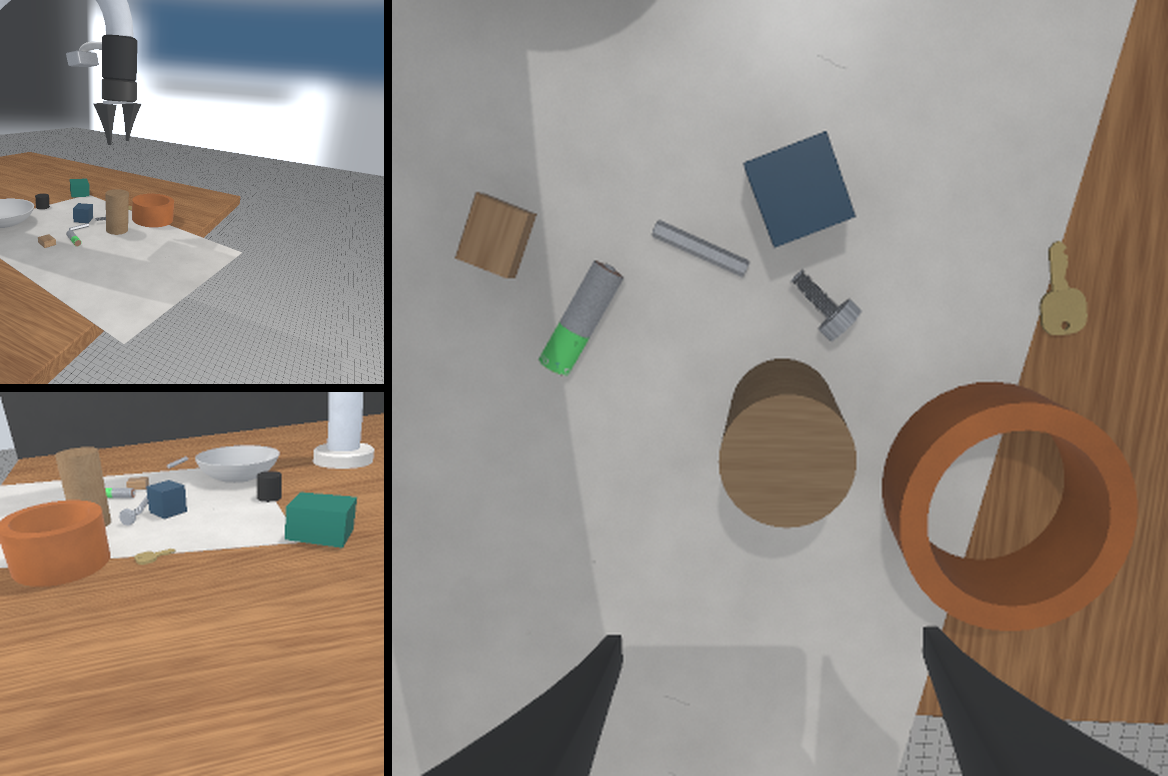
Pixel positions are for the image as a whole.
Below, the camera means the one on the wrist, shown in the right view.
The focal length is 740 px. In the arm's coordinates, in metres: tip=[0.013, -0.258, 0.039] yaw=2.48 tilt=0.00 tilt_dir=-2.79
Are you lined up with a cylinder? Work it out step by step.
Cylinder: at (787, 446)
Going straight down, the gripper lands at: (770, 481)
Gap right in the picture ≈ 0.006 m
Gap up in the picture ≈ 0.012 m
Picture right, in the arm's axes = (cos(yaw), sin(yaw)) = (cos(2.48), sin(2.48)) = (-0.789, 0.614)
Picture up, in the arm's axes = (-sin(yaw), cos(yaw)) = (-0.614, -0.789)
Move = gap right × picture right + gap up × picture up = 0.006 × (-0.789, 0.614) + 0.012 × (-0.614, -0.789) = (-0.012, -0.006) m
New position = tip + move = (0.013, -0.258) + (-0.012, -0.006) = (0.001, -0.264) m
Distance to move = √((-0.012)² + (-0.006)²) = 0.013 m
Lined up (within 0.02 m)? 0.013 < 0.02, so yes
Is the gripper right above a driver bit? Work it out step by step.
Driver bit: at (700, 247)
Going straight down, the gripper lands at: (770, 481)
Gap right in the picture ≈ -0.028 m
Gap up in the picture ≈ 0.080 m
Picture right, in the arm's axes = (cos(yaw), sin(yaw)) = (cos(2.48), sin(2.48)) = (-0.789, 0.614)
Picture up, in the arm's axes = (-sin(yaw), cos(yaw)) = (-0.614, -0.789)
Move = gap right × picture right + gap up × picture up = -0.028 × (-0.789, 0.614) + 0.080 × (-0.614, -0.789) = (-0.027, -0.080) m
New position = tip + move = (0.013, -0.258) + (-0.027, -0.080) = (-0.014, -0.338) m
Distance to move = √((-0.027)² + (-0.080)²) = 0.084 m
Lined up (within 0.02 m)? 0.084 ≥ 0.02, so no
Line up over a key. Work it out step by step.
Key: at (1061, 298)
Going straight down, the gripper lands at: (770, 481)
Gap right in the picture ≈ 0.132 m
Gap up in the picture ≈ 0.056 m
Picture right, in the arm's axes = (cos(yaw), sin(yaw)) = (cos(2.48), sin(2.48)) = (-0.789, 0.614)
Picture up, in the arm's axes = (-sin(yaw), cos(yaw)) = (-0.614, -0.789)
Move = gap right × picture right + gap up × picture up = 0.132 × (-0.789, 0.614) + 0.056 × (-0.614, -0.789) = (-0.139, 0.037) m
New position = tip + move = (0.013, -0.258) + (-0.139, 0.037) = (-0.126, -0.221) m
Distance to move = √((-0.139)² + 0.037²) = 0.144 m
Lined up already (within 0.02 m)? 0.144 ≥ 0.02, so no
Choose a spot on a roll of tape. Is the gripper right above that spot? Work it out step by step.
Roll of tape: at (1051, 557)
Going straight down, the gripper lands at: (770, 481)
Gap right in the picture ≈ 0.127 m
Gap up in the picture ≈ -0.059 m
Picture right, in the arm's axes = (cos(yaw), sin(yaw)) = (cos(2.48), sin(2.48)) = (-0.789, 0.614)
Picture up, in the arm's axes = (-sin(yaw), cos(yaw)) = (-0.614, -0.789)
Move = gap right × picture right + gap up × picture up = 0.127 × (-0.789, 0.614) + (-0.059) × (-0.614, -0.789) = (-0.064, 0.125) m
New position = tip + move = (0.013, -0.258) + (-0.064, 0.125) = (-0.051, -0.133) m
Distance to move = √((-0.064)² + 0.125²) = 0.140 m
Lined up (within 0.02 m)? 0.140 ≥ 0.02, so no
